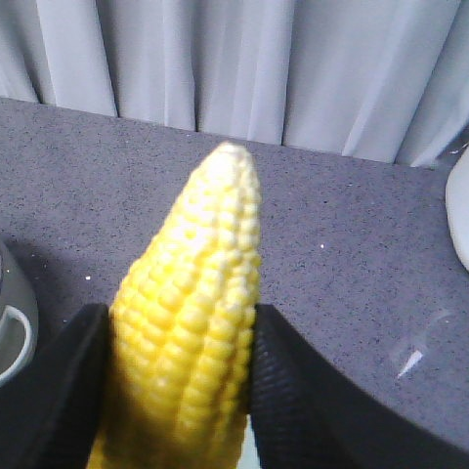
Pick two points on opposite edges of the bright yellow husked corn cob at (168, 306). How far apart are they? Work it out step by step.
Real size ~ 3.3 cm
Endpoints: (114, 299), (253, 319)
Size in the image = sqrt((253 - 114)**2 + (319 - 299)**2) = 140 px
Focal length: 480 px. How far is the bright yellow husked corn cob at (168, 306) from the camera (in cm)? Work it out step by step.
Depth = focal length * real size / size in the image = 480 * 3.3 / 140 = 11.3 cm
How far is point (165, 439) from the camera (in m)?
0.105
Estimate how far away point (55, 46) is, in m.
0.659
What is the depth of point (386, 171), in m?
0.638
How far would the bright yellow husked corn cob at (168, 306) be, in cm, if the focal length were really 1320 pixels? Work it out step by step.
Depth = focal length * real size / size in the image = 1320 * 3.3 / 140 = 31.1 cm
